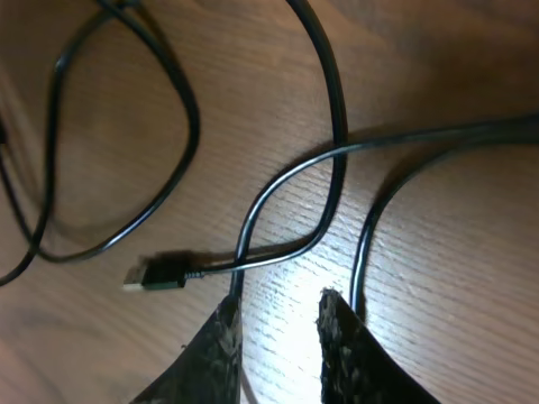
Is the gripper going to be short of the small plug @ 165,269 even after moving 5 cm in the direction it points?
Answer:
yes
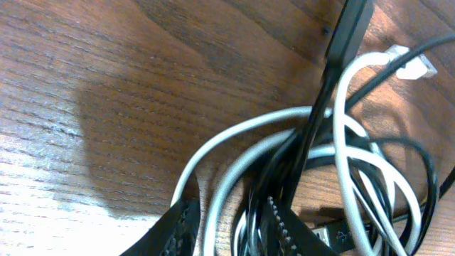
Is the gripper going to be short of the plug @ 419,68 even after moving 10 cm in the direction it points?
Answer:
no
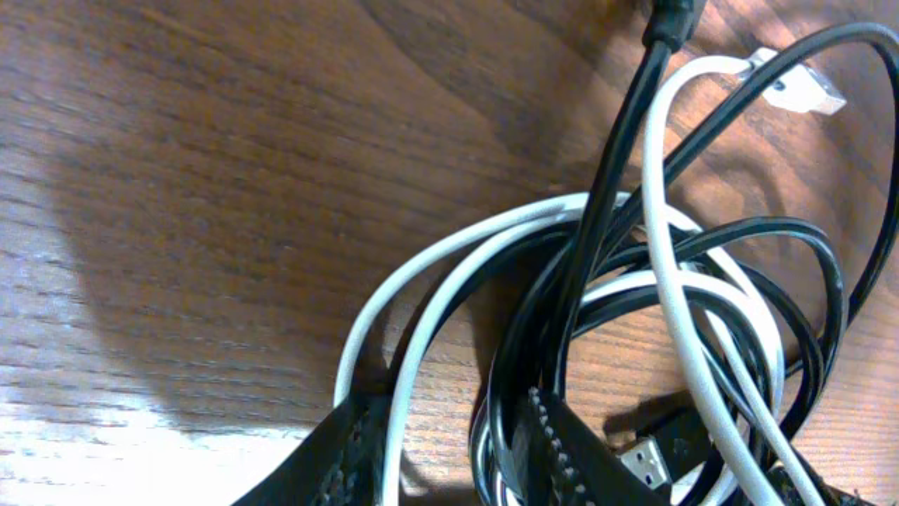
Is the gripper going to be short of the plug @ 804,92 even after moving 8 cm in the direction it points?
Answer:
no
